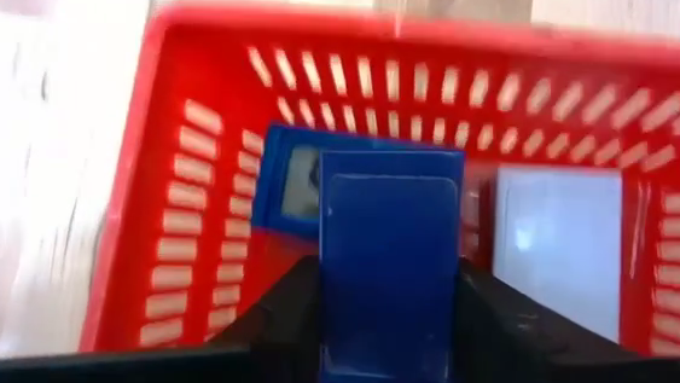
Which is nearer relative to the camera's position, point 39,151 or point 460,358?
point 460,358

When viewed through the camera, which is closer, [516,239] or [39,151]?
[516,239]

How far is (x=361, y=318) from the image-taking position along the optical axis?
0.089m

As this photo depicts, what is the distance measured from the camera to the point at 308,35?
0.083 meters

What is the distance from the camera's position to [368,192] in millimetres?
90

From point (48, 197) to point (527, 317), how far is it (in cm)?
16.6

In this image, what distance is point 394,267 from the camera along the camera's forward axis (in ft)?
0.291

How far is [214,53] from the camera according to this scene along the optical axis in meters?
0.094

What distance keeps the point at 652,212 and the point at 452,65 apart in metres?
0.083

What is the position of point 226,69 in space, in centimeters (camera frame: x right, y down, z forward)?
(-2.8, -3.0, 9.8)

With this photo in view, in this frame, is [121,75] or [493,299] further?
[121,75]

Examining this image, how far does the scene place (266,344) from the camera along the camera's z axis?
61 millimetres

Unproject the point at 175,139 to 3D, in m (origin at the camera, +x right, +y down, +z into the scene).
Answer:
(-0.038, -0.012, 0.094)

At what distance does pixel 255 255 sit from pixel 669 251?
0.124m

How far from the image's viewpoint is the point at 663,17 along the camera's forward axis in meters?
0.122

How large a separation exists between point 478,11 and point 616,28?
0.045m

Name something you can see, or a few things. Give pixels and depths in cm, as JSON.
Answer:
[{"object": "blue block", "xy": [387, 237], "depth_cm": 8.9}, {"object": "red tray", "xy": [152, 226], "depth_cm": 9.1}, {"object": "small screen", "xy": [288, 183], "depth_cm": 11.9}]

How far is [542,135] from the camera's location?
10.2 cm
